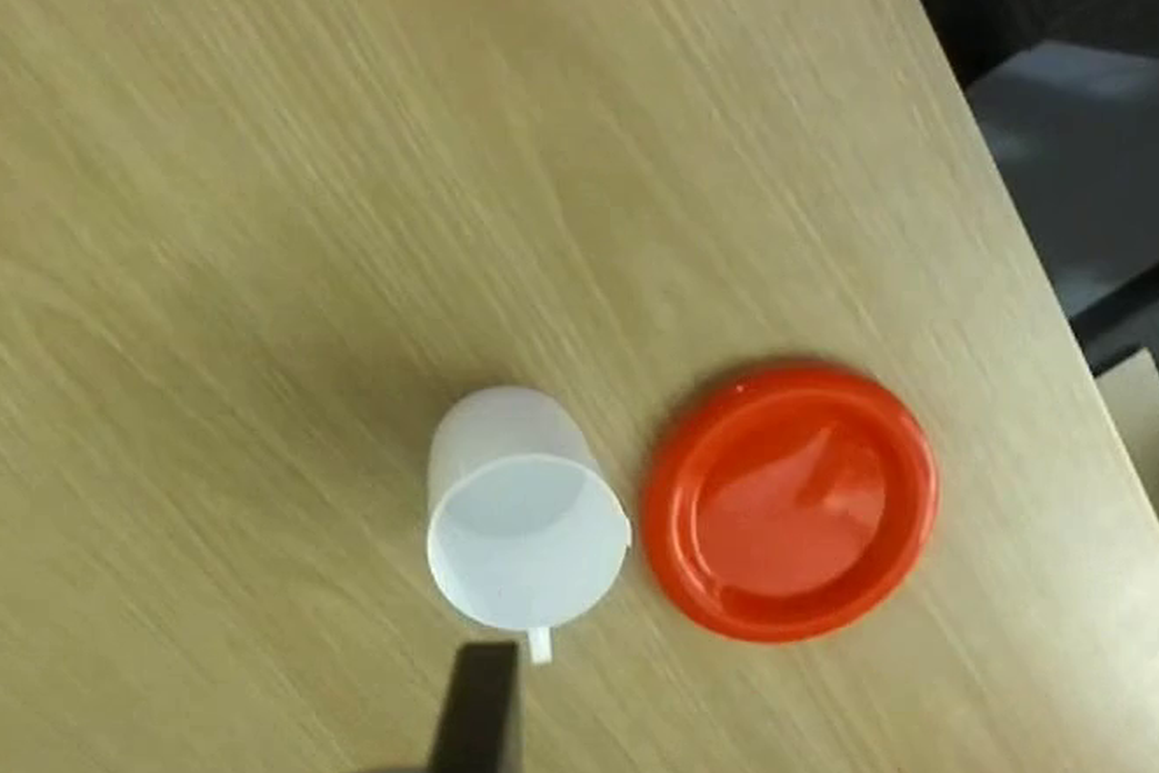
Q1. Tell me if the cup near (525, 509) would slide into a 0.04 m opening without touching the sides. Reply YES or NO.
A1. NO

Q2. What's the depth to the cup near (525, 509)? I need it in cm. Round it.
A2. 50 cm.

